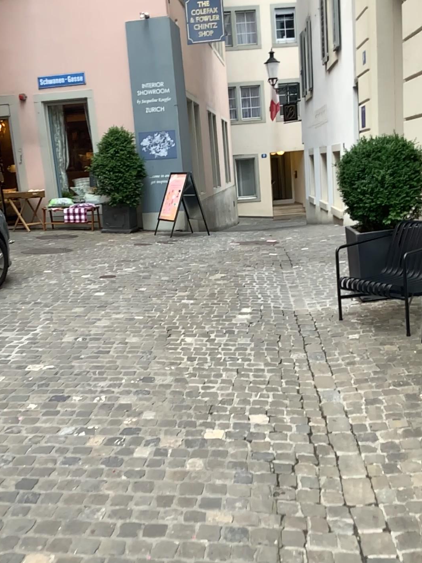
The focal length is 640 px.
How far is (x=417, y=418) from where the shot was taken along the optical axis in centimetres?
328

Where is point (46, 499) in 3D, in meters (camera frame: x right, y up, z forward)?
(-0.69, -0.92, 2.71)

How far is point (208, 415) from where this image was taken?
138 inches

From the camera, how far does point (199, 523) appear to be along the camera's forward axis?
2.52 m

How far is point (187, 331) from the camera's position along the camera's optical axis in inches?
195

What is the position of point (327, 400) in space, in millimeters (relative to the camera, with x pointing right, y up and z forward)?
(672, -688, 3622)

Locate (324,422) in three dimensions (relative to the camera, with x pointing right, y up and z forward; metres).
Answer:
(0.61, -0.75, 3.38)

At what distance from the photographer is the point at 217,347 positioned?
4585 mm

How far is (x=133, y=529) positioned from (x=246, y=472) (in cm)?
63

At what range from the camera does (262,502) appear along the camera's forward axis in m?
2.66

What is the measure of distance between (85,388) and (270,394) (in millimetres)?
1125

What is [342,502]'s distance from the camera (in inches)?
104

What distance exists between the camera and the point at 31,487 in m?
2.80

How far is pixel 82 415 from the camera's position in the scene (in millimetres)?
3513
